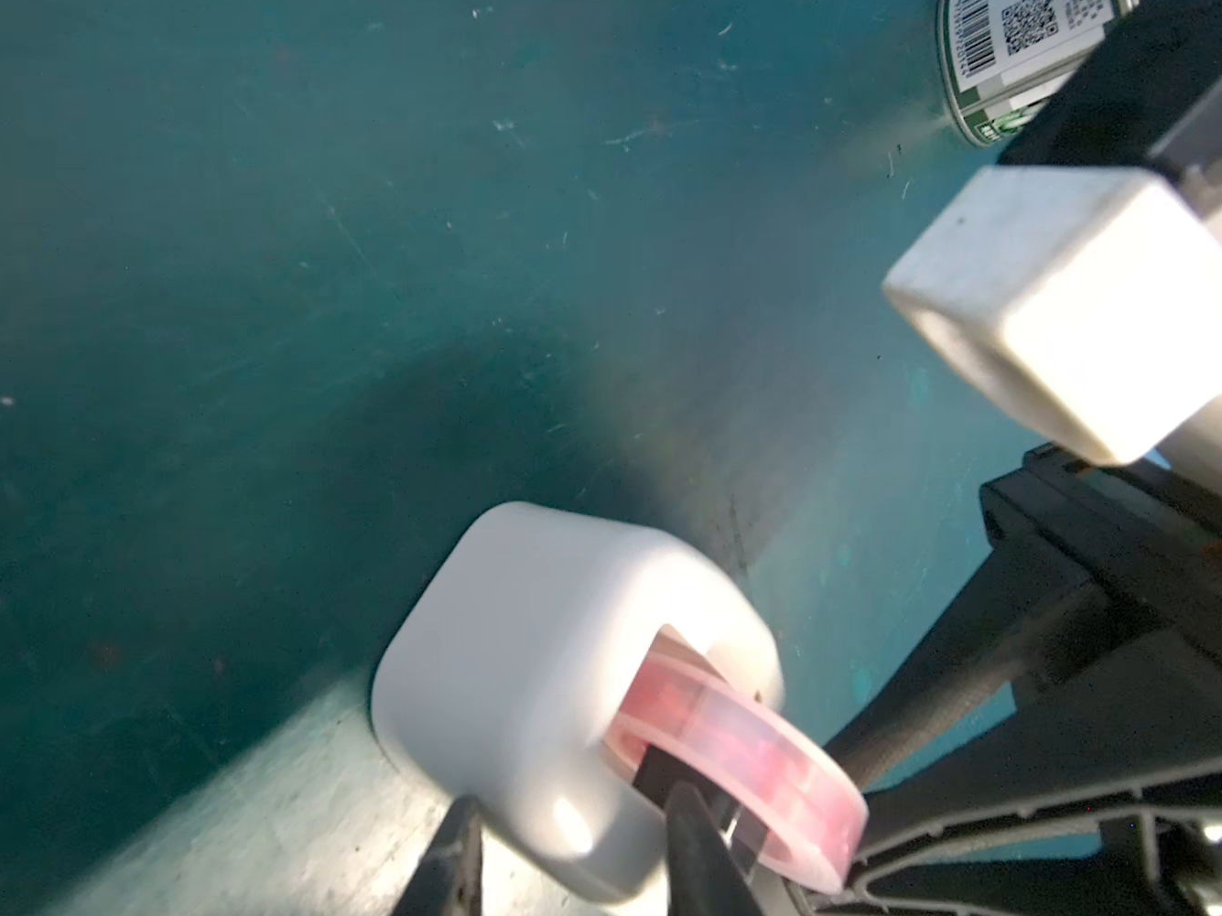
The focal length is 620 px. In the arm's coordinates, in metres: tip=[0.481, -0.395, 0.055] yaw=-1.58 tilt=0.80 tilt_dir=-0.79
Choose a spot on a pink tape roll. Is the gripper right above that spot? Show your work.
Pink tape roll: at (742, 760)
Spot straight below the gripper: (578, 766)
Gap right in the image ≈ 0.019 m
Gap up in the image ≈ 0.002 m
Image right, in the arm's axes = (cos(yaw), sin(yaw)) = (cos(-1.58), sin(-1.58)) = (-0.009, -1.000)
Image up, in the arm's axes = (-sin(yaw), cos(yaw)) = (1.000, -0.009)
Move = gap right · image right + gap up · image up = 0.019 · (-0.009, -1.000) + 0.002 · (1.000, -0.009) = (0.002, -0.019) m
Target = tip + move = (0.481, -0.395) + (0.002, -0.019) = (0.483, -0.414) m
Length of the move = √(0.002² + (-0.019)²) = 0.019 m
Lined up (within 0.02 m)? 0.019 < 0.02, so yes
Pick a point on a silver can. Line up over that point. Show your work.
Silver can: at (1047, 17)
Spot straight below the gripper: (578, 766)
Gap right in the image ≈ 0.218 m
Gap up in the image ≈ 0.202 m
Image right, in the arm's axes = (cos(yaw), sin(yaw)) = (cos(-1.58), sin(-1.58)) = (-0.009, -1.000)
Image up, in the arm's axes = (-sin(yaw), cos(yaw)) = (1.000, -0.009)
Move = gap right · image right + gap up · image up = 0.218 · (-0.009, -1.000) + 0.202 · (1.000, -0.009) = (0.200, -0.220) m
Target = tip + move = (0.481, -0.395) + (0.200, -0.220) = (0.681, -0.615) m
Length of the move = √(0.200² + (-0.220)²) = 0.297 m
Already lined up (within 0.02 m)? 0.297 ≥ 0.02, so no
